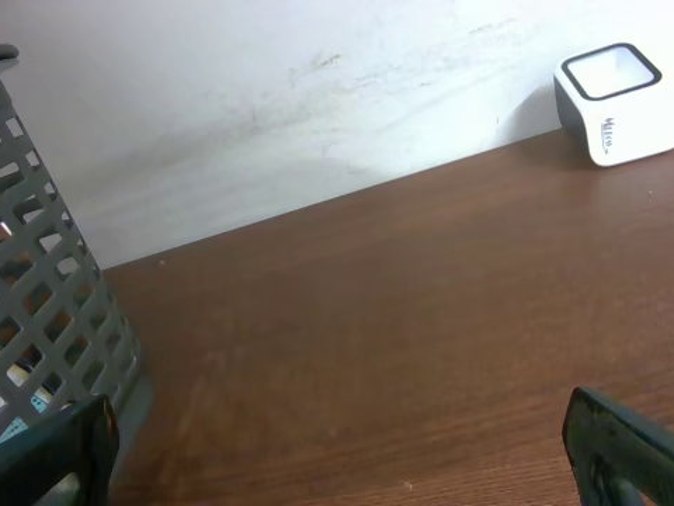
Query: How far left or right should I steer the arm to line up with the grey basket near (16, 342) in cm? Tell me briefly.
Result: 19.4 centimetres left, approximately.
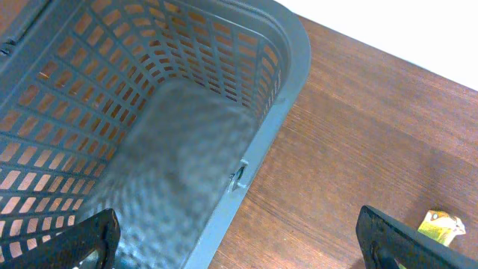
Query: How far left or right should I steer the arm to line up with the grey basket near (151, 84) in cm? Tell me briefly.
Result: 17.5 centimetres left, approximately.
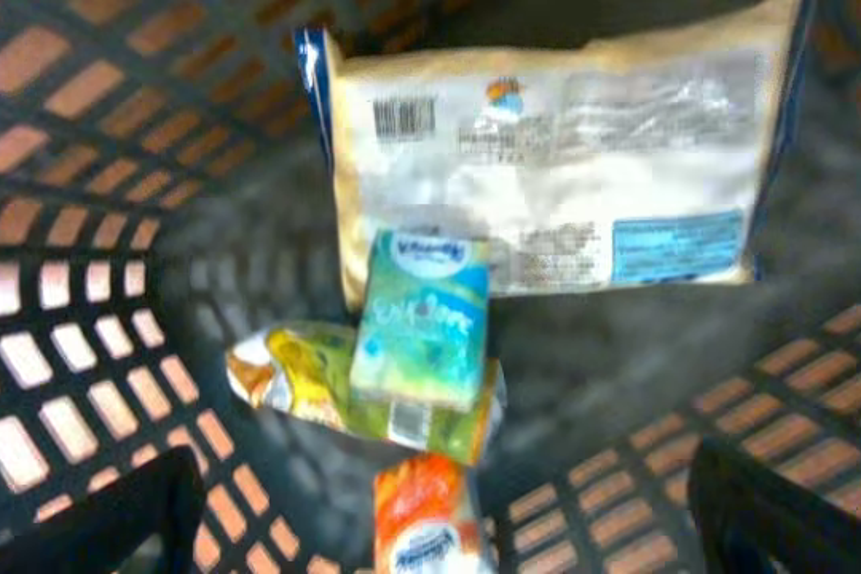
Query: How far left or right should I steer the arm to line up with the orange packet near (428, 533) in cm? Tell me briefly.
Result: 0.9 centimetres left, approximately.
